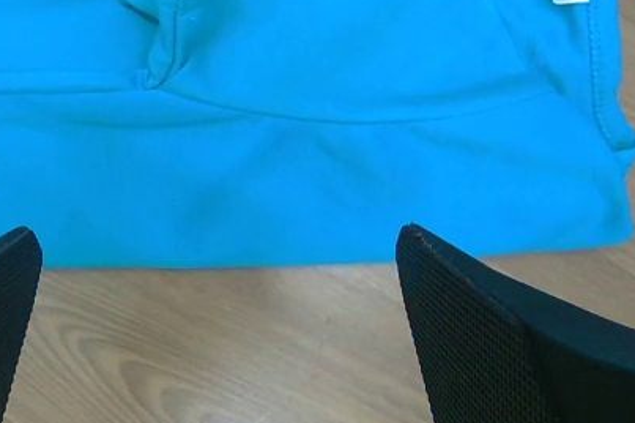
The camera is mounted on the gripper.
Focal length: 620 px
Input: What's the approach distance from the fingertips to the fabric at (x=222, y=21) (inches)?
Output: 5.4 in
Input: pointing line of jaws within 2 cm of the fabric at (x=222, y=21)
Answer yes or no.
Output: No
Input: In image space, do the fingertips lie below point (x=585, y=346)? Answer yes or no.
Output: No
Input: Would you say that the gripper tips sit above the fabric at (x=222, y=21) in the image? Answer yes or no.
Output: No
